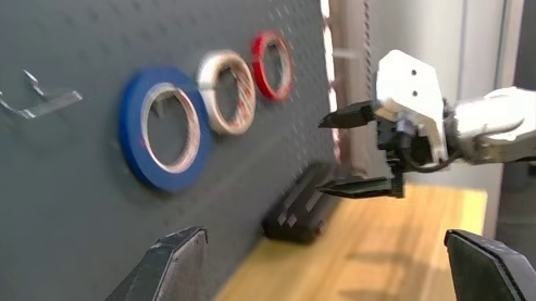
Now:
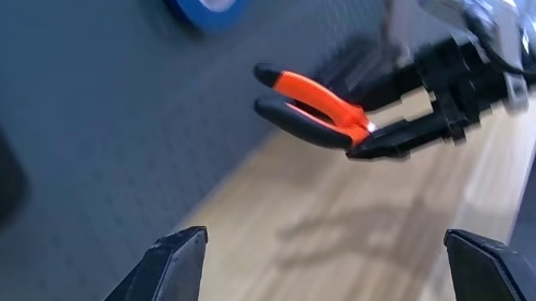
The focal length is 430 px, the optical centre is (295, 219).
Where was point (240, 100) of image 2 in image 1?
[210, 238]
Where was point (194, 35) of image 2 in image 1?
[161, 196]
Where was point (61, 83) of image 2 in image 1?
[48, 256]
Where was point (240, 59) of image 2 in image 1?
[205, 204]
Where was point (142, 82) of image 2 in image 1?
[119, 241]
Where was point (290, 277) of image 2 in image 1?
out of view
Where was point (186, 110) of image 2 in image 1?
hidden
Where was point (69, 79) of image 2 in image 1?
[55, 252]
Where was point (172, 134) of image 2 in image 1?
hidden
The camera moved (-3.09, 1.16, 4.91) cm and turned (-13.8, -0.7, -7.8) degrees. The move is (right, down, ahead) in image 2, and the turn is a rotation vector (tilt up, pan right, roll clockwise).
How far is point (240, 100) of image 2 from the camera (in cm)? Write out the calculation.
Match in image 1: (210, 238)
Lens distortion: small
Corrected for the turn = (210, 238) rotated by (13.8, 0.7, 7.8) degrees = (219, 122)
Disparity in y = 122 - 100 = 22 px
Pixels from centre = 122 - 219 = -97 px
Depth = (focal length * move down - pixels from centre * move ahead) / disparity = (430 * 1.16 - (-97) * 4.91) / 22 = (498.8 - (-476.27)) / 22 = 975.07 / 22 = 44.3 cm
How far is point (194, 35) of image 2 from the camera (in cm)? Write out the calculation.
Match in image 1: (161, 196)
Lens distortion: small
Corrected for the turn = (161, 196) rotated by (13.8, 0.7, 7.8) degrees = (172, 70)
Disparity in y = 70 - 35 = 35 px
Pixels from centre = 70 - 219 = -149 px
Depth = (focal length * move down - pixels from centre * move ahead) / disparity = (430 * 1.16 - (-149) * 4.91) / 35 = (498.8 - (-731.59)) / 35 = 1230.39 / 35 = 35.2 cm
